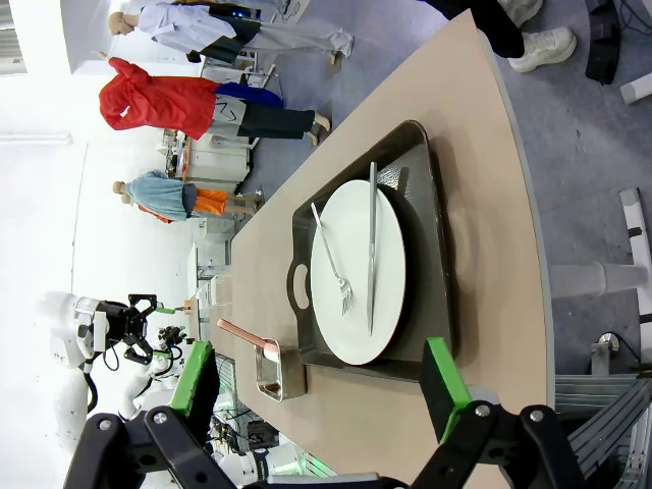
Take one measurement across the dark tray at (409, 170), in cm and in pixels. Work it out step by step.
True span ≈ 29.0 cm
Edges: (356, 160), (378, 376)
Span in the image = √((378 − 356)² + (376 − 160)²) = 217 px
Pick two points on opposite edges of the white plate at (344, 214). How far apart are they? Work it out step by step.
True span ≈ 25.5 cm
Edges: (357, 180), (357, 364)
Span in the image = 364 − 180 = 184 px
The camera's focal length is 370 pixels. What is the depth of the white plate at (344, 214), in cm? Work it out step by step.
Distance from the camera = focal length × true span / span in the image = 370 × 25.5 / 184 = 51.3 cm
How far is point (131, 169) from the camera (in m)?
4.626
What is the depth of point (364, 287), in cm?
50.5
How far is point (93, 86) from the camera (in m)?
3.599
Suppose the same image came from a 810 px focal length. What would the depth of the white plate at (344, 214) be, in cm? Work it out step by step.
Distance from the camera = focal length × true span / span in the image = 810 × 25.5 / 184 = 112.3 cm
